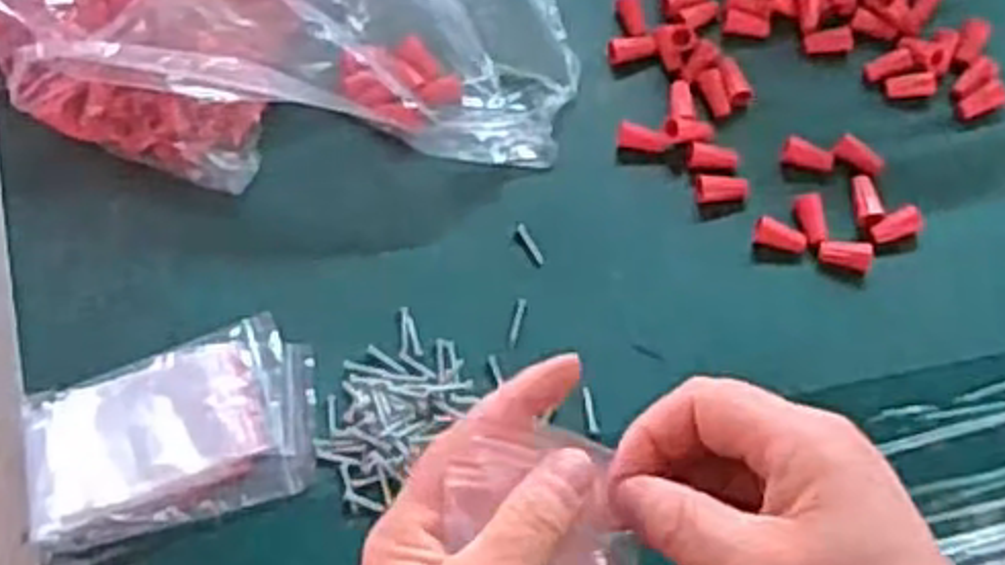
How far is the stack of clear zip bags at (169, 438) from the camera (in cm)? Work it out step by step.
Endpoints: (26, 480), (313, 394)
True span ~ 12.6 cm
Apparent span = sqrt((313 - 26)**2 + (480 - 394)**2) = 300 px
Focal length ~ 1240 px
Depth = focal length * true span / apparent span = 1240 * 12.6 / 300 = 52.1 cm
